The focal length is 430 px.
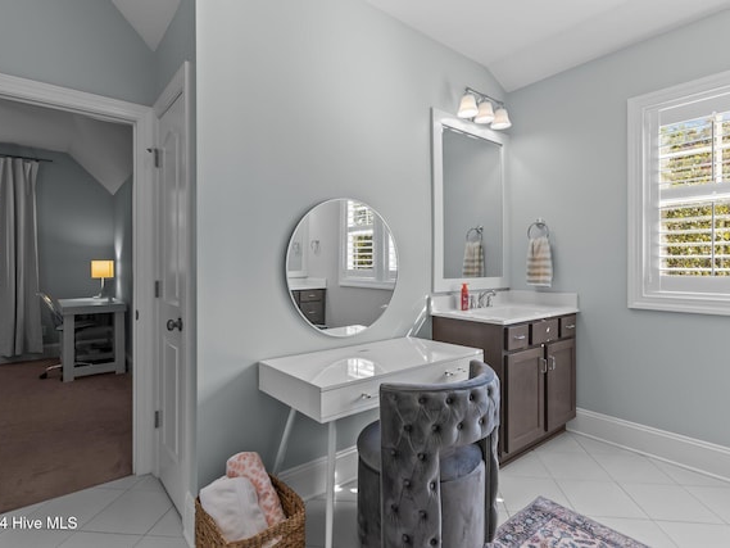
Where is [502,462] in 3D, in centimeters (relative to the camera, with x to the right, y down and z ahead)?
(84, 115, 258)

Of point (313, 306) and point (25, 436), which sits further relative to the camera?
point (25, 436)

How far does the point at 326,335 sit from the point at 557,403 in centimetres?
169

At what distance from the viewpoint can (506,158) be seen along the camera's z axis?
3.49 m

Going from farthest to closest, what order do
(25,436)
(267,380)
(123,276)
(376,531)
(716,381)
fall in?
(123,276) > (25,436) > (716,381) > (267,380) > (376,531)

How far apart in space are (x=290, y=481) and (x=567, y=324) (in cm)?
211

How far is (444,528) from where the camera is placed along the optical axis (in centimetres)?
158

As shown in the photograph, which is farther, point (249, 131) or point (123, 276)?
point (123, 276)

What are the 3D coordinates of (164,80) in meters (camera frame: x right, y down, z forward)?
(-1.09, -1.05, 2.33)

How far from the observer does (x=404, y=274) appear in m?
2.76

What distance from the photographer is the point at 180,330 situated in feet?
7.00

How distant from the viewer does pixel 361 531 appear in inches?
69.3

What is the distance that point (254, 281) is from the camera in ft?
6.88

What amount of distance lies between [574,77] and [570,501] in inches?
111

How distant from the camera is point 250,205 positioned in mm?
2078

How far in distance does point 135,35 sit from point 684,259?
3.52 meters

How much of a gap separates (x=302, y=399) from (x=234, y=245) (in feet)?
2.59

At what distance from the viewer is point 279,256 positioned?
7.15ft

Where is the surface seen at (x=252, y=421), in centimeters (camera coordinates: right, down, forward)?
(-55, 72, 208)

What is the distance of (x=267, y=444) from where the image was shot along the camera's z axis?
6.97ft

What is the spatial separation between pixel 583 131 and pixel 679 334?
152 centimetres

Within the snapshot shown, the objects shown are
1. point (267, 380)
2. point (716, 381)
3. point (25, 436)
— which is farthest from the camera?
point (25, 436)

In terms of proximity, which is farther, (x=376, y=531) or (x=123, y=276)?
(x=123, y=276)
